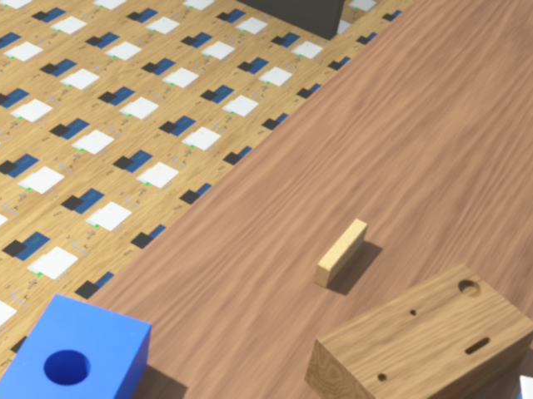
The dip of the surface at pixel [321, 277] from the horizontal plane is 90°.
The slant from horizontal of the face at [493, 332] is 0°.
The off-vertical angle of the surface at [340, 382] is 0°.
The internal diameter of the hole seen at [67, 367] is 0.9 inches.
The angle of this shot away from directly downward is 50°.
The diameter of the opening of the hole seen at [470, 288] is 0.6 inches.
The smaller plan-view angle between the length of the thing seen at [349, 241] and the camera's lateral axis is 60°.
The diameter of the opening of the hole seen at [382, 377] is 0.2 inches.
